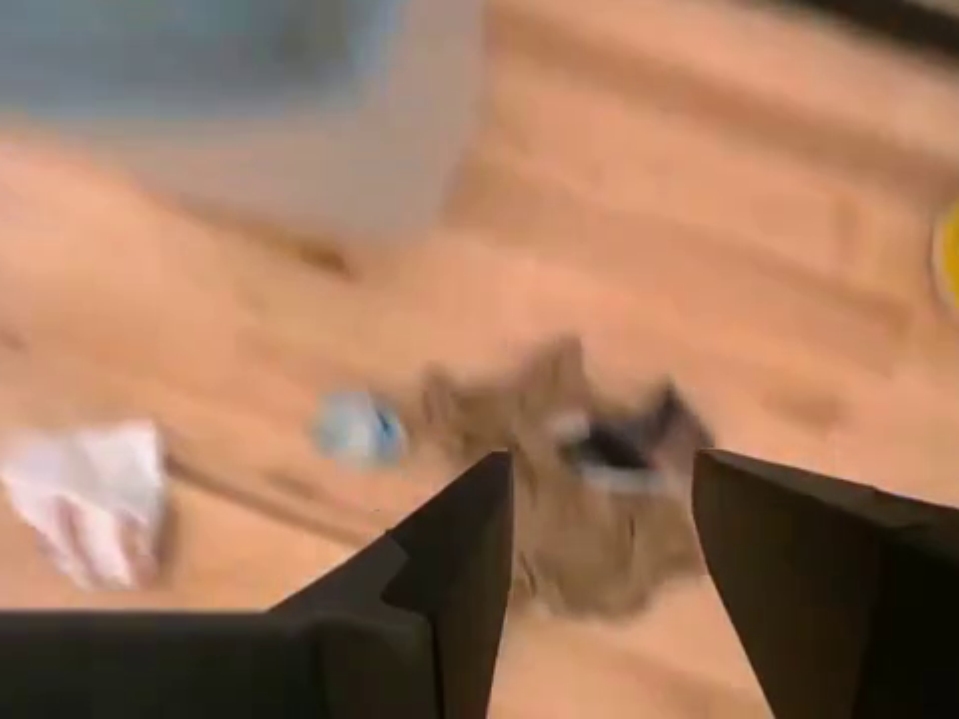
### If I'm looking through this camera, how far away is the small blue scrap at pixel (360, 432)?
32.9 centimetres

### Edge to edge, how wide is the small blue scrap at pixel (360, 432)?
5.0 centimetres

